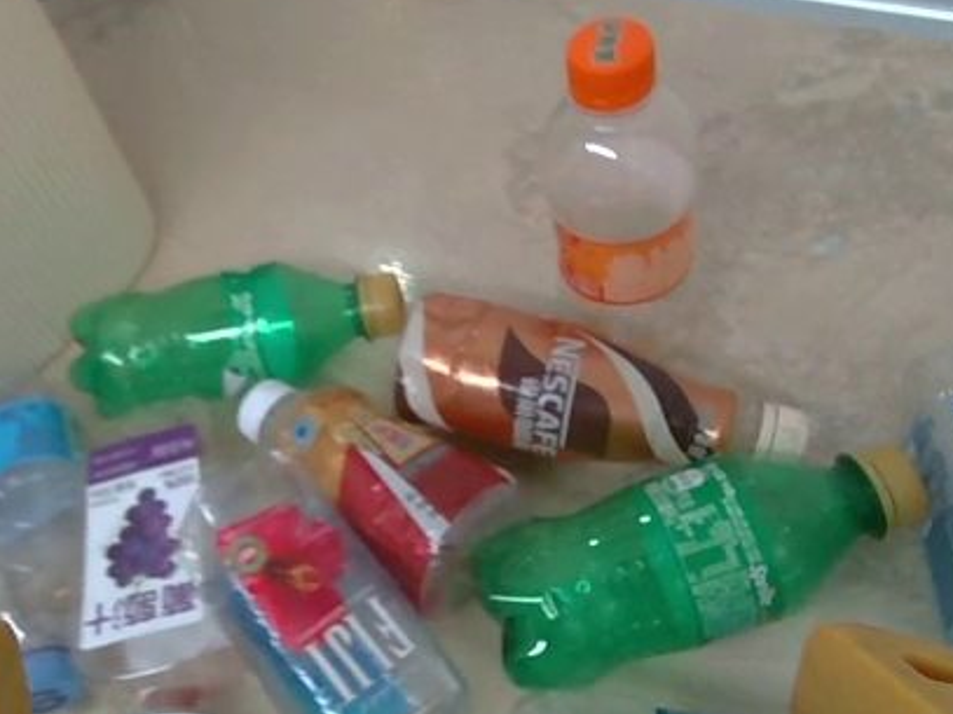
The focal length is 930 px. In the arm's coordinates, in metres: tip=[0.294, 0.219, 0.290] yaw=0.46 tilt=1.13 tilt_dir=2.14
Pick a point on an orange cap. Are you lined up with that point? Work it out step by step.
Orange cap: at (612, 52)
Where the gripper would land if lowered straight down: below the image
Offset right in the image ≈ 0.044 m
Offset up in the image ≈ 0.234 m
Image right, in the arm's axes = (cos(yaw), sin(yaw)) = (cos(0.46), sin(0.46)) = (0.896, 0.444)
Image up, in the arm's axes = (-sin(yaw), cos(yaw)) = (-0.444, 0.896)
Move = offset right · image right + offset up · image up = 0.044 · (0.896, 0.444) + 0.234 · (-0.444, 0.896) = (-0.064, 0.229) m
Goal = tip + move = (0.294, 0.219) + (-0.064, 0.229) = (0.230, 0.448) m
Distance to move = √((-0.064)² + 0.229²) = 0.238 m
Lined up (within 0.02 m)? 0.238 ≥ 0.02, so no
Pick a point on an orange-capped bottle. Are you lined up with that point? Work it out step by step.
Orange-capped bottle: at (619, 169)
Where the gripper would land if lowered straight down: below the image
Offset right in the image ≈ 0.043 m
Offset up in the image ≈ 0.222 m
Image right, in the arm's axes = (cos(yaw), sin(yaw)) = (cos(0.46), sin(0.46)) = (0.896, 0.444)
Image up, in the arm's axes = (-sin(yaw), cos(yaw)) = (-0.444, 0.896)
Move = offset right · image right + offset up · image up = 0.043 · (0.896, 0.444) + 0.222 · (-0.444, 0.896) = (-0.060, 0.218) m
Goal = tip + move = (0.294, 0.219) + (-0.060, 0.218) = (0.234, 0.437) m
Distance to move = √((-0.060)² + 0.218²) = 0.226 m
Lined up (within 0.02 m)? 0.226 ≥ 0.02, so no
